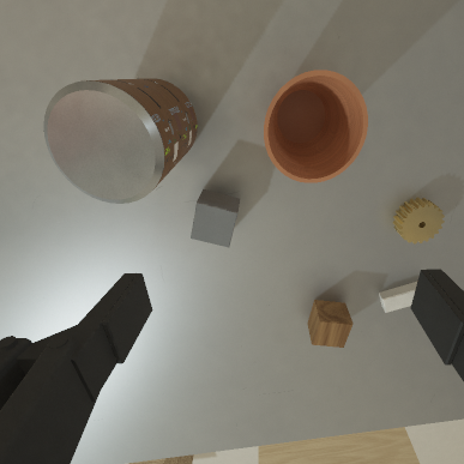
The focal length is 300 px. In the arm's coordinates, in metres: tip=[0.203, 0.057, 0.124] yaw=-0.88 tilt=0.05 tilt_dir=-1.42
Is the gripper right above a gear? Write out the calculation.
Gear: pixel (419, 221)
Where the gripper would land: (266, 163)
Gap right in the picture ≈ 0.151 m
Gap up in the picture ≈ -0.057 m
Picture right, in the arm's axes = (cos(yaw), sin(yaw)) = (cos(-0.88), sin(-0.88)) = (0.637, -0.771)
Picture up, in the arm's axes = (-sin(yaw), cos(yaw)) = (0.771, 0.637)
Move = gap right · picture right + gap up · picture up = 0.151 · (0.637, -0.771) + (-0.057) · (0.771, 0.637) = (0.052, -0.153) m
New position = tip + move = (0.203, 0.057) + (0.052, -0.153) = (0.255, -0.096) m
Length of the move = √(0.052² + (-0.153)²) = 0.162 m
Lined up (within 0.02 m)? 0.162 ≥ 0.02, so no
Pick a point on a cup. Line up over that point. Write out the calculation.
Cup: pixel (315, 126)
Where the gripper would land: (266, 163)
Gap right in the picture ≈ 0.046 m
Gap up in the picture ≈ 0.032 m
Picture right, in the arm's axes = (cos(yaw), sin(yaw)) = (cos(-0.88), sin(-0.88)) = (0.637, -0.771)
Picture up, in the arm's axes = (-sin(yaw), cos(yaw)) = (0.771, 0.637)
Move = gap right · picture right + gap up · picture up = 0.046 · (0.637, -0.771) + 0.032 · (0.771, 0.637) = (0.054, -0.015) m
New position = tip + move = (0.203, 0.057) + (0.054, -0.015) = (0.257, 0.042) m
Length of the move = √(0.054² + (-0.015)²) = 0.056 m
Lined up to begin with (within 0.02 m)? 0.056 ≥ 0.02, so no
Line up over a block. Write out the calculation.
Block: pixel (397, 297)
Where the gripper would land: (266, 163)
Gap right in the picture ≈ 0.151 m
Gap up in the picture ≈ -0.159 m
Picture right, in the arm's axes = (cos(yaw), sin(yaw)) = (cos(-0.88), sin(-0.88)) = (0.637, -0.771)
Picture up, in the arm's axes = (-sin(yaw), cos(yaw)) = (0.771, 0.637)
Move = gap right · picture right + gap up · picture up = 0.151 · (0.637, -0.771) + (-0.159) · (0.771, 0.637) = (-0.026, -0.218) m
New position = tip + move = (0.203, 0.057) + (-0.026, -0.218) = (0.177, -0.161) m
Length of the move = √((-0.026)² + (-0.218)²) = 0.220 m
Lined up to begin with (within 0.02 m)? 0.220 ≥ 0.02, so no
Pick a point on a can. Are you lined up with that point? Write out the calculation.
Can: pixel (119, 136)
Where the gripper would land: (266, 163)
Gap right in the picture ≈ -0.081 m
Gap up in the picture ≈ 0.048 m
Picture right, in the arm's axes = (cos(yaw), sin(yaw)) = (cos(-0.88), sin(-0.88)) = (0.637, -0.771)
Picture up, in the arm's axes = (-sin(yaw), cos(yaw)) = (0.771, 0.637)
Move = gap right · picture right + gap up · picture up = -0.081 · (0.637, -0.771) + 0.048 · (0.771, 0.637) = (-0.015, 0.093) m
New position = tip + move = (0.203, 0.057) + (-0.015, 0.093) = (0.188, 0.150) m
Length of the move = √((-0.015)² + 0.093²) = 0.094 m
Lined up (within 0.02 m)? 0.094 ≥ 0.02, so no
